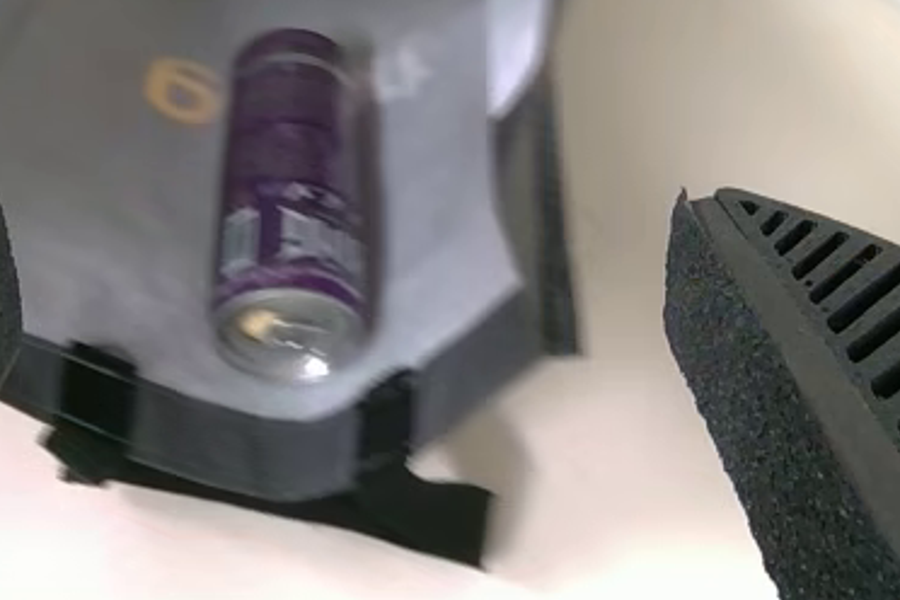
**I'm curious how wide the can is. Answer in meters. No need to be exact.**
0.05 meters

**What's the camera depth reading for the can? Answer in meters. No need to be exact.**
0.34 meters

